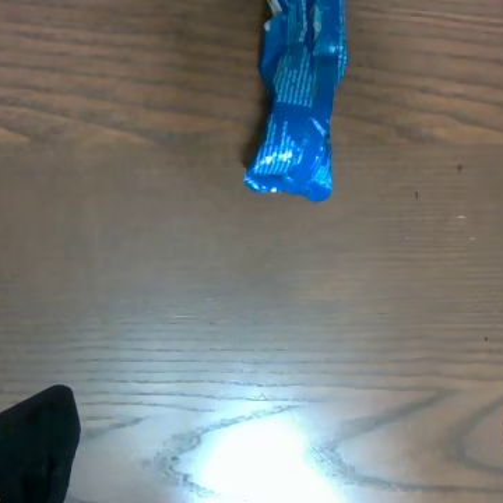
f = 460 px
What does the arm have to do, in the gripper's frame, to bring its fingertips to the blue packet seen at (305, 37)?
8 mm to the right, 69 mm up, 240 mm forward

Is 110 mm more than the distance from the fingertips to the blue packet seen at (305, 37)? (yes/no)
no

